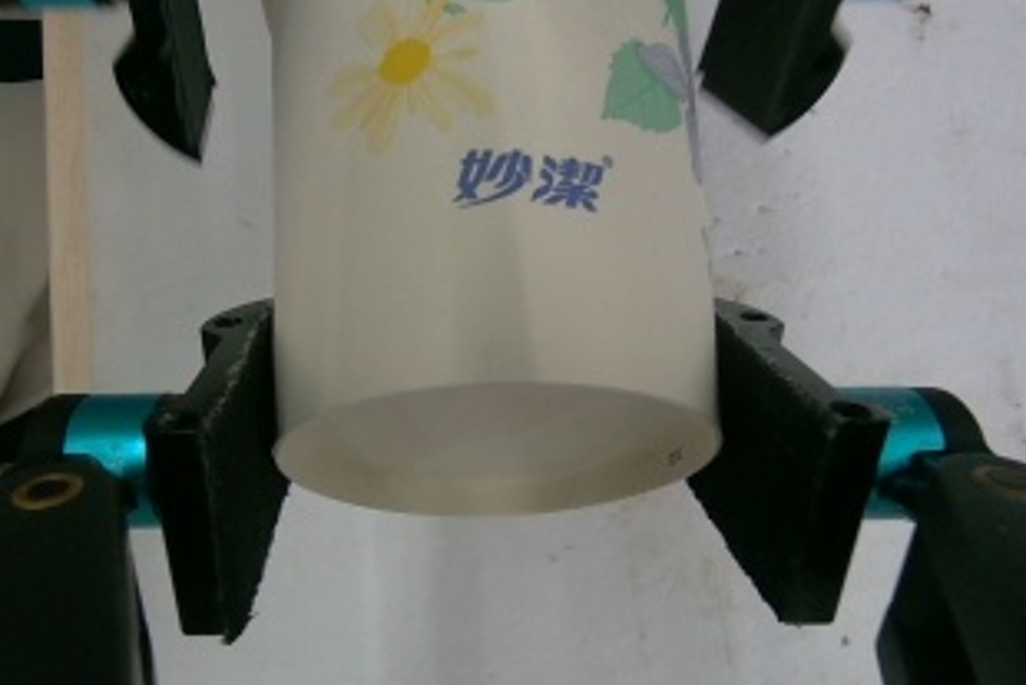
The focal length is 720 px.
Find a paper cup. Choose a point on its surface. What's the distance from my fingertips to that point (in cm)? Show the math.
Where the fingertips would meet: pixel (482, 445), depth ≈ 11.2 cm
Paper cup: pixel (498, 299), depth ≈ 7.0 cm
Ahead = object depth - fingertip depth = 7.0 - 11.2 = -4.2 cm
Right of the fingertips ≈ -0.2 cm
Down from the fingertips ≈ -1.7 cm
Total distance = sqrt(ahead^2 + right^2 + down^2) = sqrt((-4.2)^2 + (-0.2)^2 + (-1.7)^2) = 4.5 cm
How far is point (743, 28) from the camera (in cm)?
11.7
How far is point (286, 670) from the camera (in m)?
0.189
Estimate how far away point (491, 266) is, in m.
0.071
